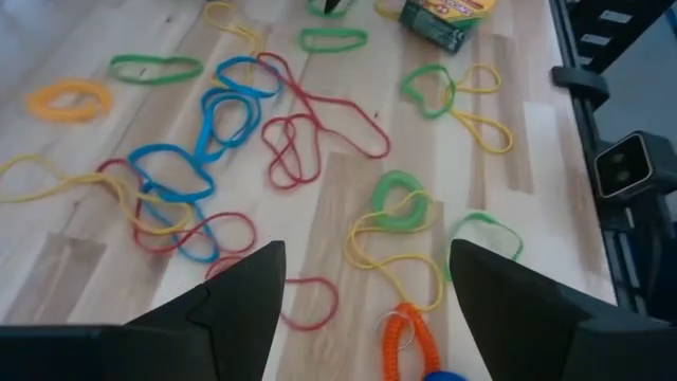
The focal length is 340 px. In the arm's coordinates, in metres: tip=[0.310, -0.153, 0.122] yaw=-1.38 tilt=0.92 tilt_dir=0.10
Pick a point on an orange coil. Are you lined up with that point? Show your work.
Orange coil: at (80, 112)
Where the gripper would land if it went straight down: (332, 332)
Offset right in the image ≈ -0.209 m
Offset up in the image ≈ 0.162 m
Image right, in the arm's axes = (cos(yaw), sin(yaw)) = (cos(-1.38), sin(-1.38)) = (0.190, -0.982)
Image up, in the arm's axes = (-sin(yaw), cos(yaw)) = (0.982, 0.190)
Move = offset right * image right + offset up * image up = -0.209 * (0.190, -0.982) + 0.162 * (0.982, 0.190) = (0.119, 0.236) m
New position = tip + move = (0.310, -0.153) + (0.119, 0.236) = (0.429, 0.083) m
Length of the move = sqrt(0.119^2 + 0.236^2) = 0.264 m
Lined up (within 0.02 m)? 0.264 >= 0.02, so no
